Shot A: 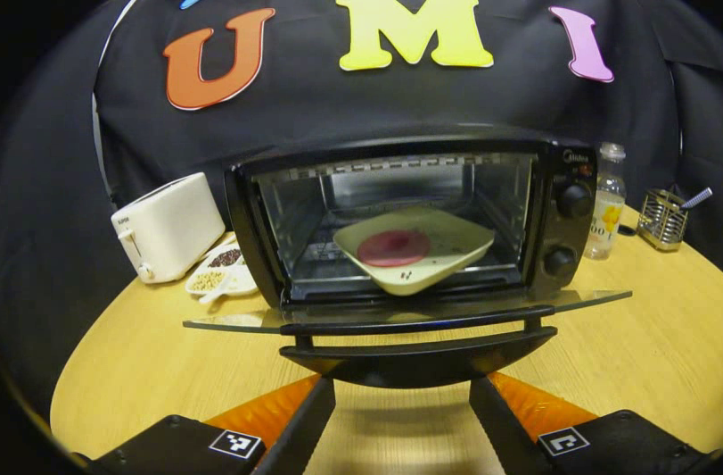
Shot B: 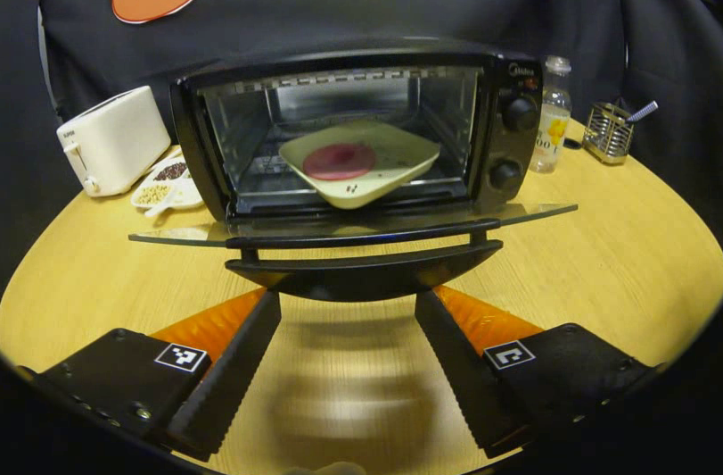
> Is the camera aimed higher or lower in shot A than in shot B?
higher
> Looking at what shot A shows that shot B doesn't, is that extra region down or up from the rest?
up
